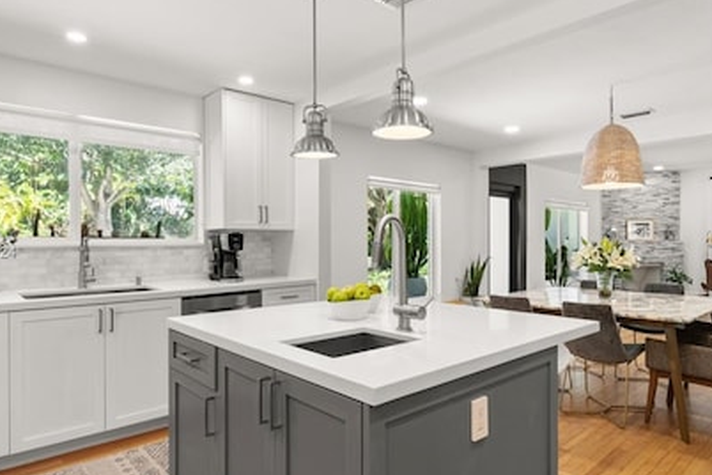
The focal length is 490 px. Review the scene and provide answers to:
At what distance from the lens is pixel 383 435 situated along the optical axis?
3.93 ft

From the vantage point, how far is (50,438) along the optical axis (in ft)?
9.22

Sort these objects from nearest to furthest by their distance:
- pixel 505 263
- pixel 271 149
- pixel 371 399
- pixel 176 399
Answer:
pixel 371 399, pixel 176 399, pixel 271 149, pixel 505 263

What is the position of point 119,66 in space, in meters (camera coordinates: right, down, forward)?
(-1.69, -1.21, 3.54)

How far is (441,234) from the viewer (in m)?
6.78

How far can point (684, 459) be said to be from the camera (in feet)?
9.07

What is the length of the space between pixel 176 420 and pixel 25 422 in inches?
51.8

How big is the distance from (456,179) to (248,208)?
377cm

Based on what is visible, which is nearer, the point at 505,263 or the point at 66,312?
the point at 66,312

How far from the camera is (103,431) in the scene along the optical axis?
3017mm

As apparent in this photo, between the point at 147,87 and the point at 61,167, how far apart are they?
0.93m

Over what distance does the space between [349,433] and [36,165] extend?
3360mm

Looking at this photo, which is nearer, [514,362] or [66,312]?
[514,362]

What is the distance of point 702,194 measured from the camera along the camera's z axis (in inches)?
366

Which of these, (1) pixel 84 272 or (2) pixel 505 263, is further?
(2) pixel 505 263

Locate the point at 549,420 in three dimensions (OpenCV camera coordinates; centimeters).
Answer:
(71, 67, 176)

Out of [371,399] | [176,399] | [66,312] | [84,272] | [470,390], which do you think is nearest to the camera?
[371,399]

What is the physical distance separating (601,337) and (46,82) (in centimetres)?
426

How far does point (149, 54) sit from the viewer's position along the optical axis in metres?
3.33

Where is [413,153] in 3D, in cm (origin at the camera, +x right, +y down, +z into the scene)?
(75, -108, 638)

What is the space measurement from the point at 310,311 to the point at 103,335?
1.53m

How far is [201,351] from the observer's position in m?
1.85

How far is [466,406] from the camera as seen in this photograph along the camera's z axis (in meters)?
1.42
